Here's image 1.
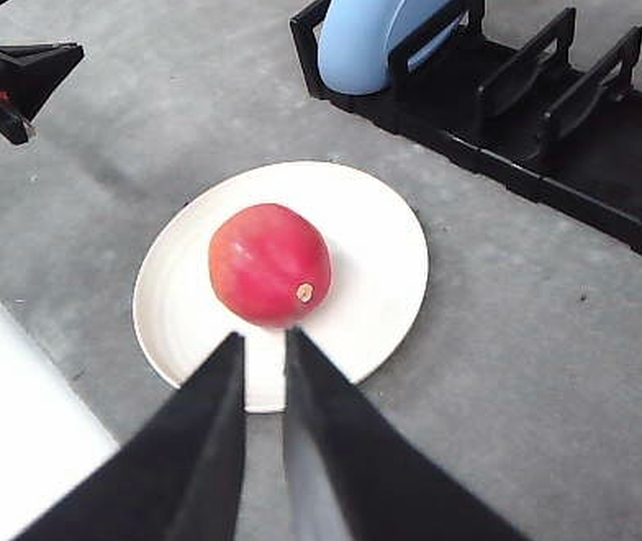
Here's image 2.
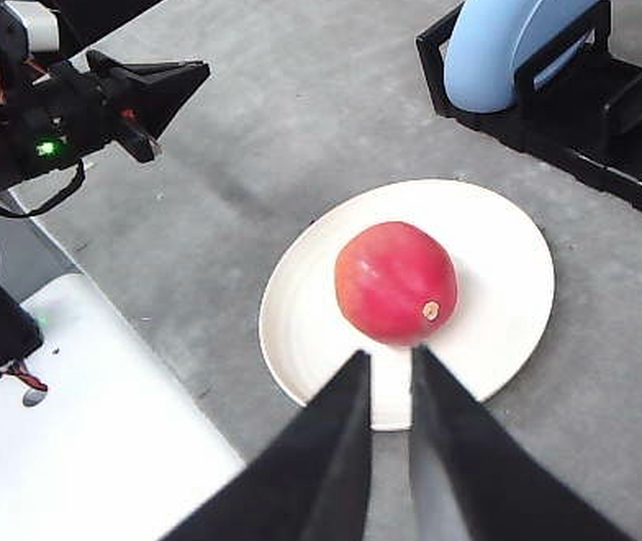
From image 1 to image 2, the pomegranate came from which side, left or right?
left
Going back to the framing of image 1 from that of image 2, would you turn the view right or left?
right
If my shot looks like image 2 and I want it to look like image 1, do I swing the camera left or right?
right
